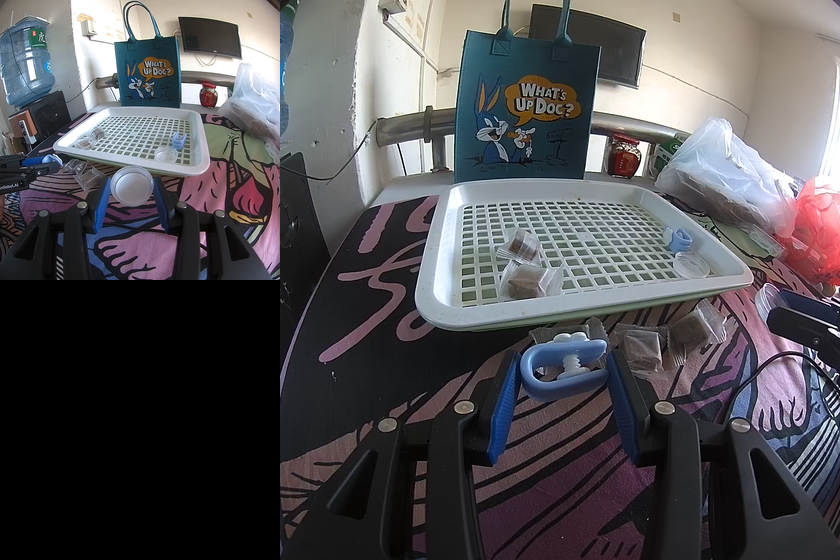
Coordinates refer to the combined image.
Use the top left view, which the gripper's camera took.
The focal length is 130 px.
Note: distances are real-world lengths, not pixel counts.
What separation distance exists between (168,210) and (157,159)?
154 mm

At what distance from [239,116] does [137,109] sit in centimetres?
31.7

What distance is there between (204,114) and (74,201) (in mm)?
436

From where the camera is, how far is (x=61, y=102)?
52.3cm

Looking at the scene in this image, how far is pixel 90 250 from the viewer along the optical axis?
0.343ft

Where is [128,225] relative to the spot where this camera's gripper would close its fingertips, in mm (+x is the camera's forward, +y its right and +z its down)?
(9, -5, 63)

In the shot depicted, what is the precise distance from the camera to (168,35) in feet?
3.77

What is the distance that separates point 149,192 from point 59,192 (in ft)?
0.54

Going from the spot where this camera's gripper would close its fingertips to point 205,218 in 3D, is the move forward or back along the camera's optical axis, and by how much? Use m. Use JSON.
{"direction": "back", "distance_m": 0.062}

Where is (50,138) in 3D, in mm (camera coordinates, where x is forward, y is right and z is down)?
(362, -291, -8)

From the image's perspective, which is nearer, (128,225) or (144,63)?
(128,225)

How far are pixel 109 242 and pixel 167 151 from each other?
0.18 m

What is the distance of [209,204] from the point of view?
14.8 cm

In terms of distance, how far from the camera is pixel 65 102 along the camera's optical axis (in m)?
0.54

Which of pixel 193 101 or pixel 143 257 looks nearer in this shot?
pixel 143 257

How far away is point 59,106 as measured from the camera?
508mm

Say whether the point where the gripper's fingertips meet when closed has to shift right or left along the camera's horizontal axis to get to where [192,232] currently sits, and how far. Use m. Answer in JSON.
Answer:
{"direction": "right", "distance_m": 0.034}

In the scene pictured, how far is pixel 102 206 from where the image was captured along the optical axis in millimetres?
82

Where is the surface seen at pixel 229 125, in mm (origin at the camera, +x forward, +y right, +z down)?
(336, 272, -45)

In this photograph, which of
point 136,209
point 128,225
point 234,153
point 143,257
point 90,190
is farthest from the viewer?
point 234,153

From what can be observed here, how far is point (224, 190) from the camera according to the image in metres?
0.16

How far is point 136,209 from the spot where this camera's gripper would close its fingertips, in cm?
5.8

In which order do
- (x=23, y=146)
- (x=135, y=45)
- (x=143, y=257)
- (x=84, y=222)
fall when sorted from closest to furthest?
(x=84, y=222)
(x=143, y=257)
(x=135, y=45)
(x=23, y=146)

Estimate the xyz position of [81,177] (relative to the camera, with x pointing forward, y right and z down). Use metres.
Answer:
(0.191, -0.093, 0.059)

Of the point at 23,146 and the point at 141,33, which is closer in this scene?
the point at 23,146

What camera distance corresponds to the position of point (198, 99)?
145.2 cm
